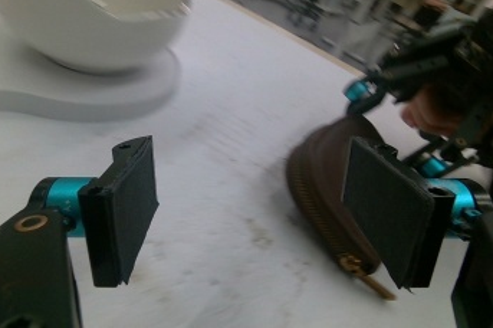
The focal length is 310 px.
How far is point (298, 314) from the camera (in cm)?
15.7
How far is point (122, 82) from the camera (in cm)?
23.5
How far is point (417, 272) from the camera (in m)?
0.074
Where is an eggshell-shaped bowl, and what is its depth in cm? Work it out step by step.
Pixel: (101, 26)
Endpoints: (12, 28), (180, 28)
Span in the image = 180 - 12 = 168 px
Real span ≈ 10.6 cm
Distance from the camera = focal length * real span / span in the image = 310 * 10.6 / 168 = 19.6 cm
